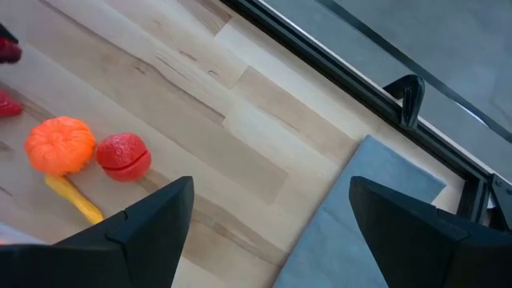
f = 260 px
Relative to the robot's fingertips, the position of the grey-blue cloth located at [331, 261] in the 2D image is lower.
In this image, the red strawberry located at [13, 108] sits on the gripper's left.
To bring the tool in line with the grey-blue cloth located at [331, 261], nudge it right.
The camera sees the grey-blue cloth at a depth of 28 cm.
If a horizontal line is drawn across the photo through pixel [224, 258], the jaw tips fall above it.
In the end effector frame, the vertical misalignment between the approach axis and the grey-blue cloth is 16 cm down.
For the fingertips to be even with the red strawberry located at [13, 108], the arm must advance 14 cm.
